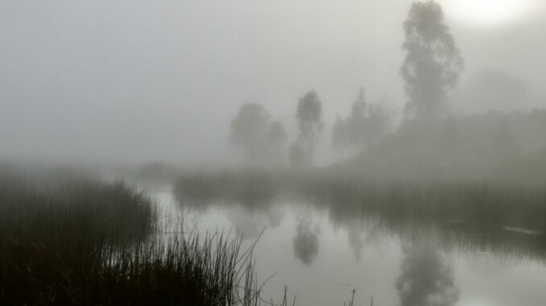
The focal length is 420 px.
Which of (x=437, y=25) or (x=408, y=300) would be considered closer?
(x=408, y=300)

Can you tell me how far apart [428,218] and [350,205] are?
3.36m

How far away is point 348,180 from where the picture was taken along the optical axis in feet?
69.4

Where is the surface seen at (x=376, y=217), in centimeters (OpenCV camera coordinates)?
(320, 198, 1294)

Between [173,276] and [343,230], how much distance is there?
7.56 meters

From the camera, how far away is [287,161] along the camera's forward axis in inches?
2531

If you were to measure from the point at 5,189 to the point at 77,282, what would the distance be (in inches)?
351

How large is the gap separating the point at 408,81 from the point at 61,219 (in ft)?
91.5

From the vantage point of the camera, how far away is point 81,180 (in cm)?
1552

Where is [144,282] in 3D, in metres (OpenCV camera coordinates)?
(-1.30, 1.32, 4.38)

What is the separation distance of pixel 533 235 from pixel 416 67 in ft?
74.0

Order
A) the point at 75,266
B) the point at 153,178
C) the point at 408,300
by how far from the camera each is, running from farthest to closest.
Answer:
the point at 153,178, the point at 408,300, the point at 75,266

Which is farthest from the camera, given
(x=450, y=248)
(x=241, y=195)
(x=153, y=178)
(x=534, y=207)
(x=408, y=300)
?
(x=153, y=178)

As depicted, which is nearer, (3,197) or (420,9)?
(3,197)

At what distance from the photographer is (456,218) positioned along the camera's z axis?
40.7ft

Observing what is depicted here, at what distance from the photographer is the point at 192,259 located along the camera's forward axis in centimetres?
510

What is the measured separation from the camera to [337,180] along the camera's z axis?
21.9 m

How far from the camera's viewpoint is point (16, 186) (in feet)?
41.6

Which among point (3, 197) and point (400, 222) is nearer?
point (3, 197)

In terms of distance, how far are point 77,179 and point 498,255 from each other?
14.0 meters

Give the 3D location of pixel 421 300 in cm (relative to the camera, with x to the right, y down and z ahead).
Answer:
(212, 211, 604)

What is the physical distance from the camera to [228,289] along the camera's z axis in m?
5.12

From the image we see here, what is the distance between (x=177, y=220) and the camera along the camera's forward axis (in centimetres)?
1082
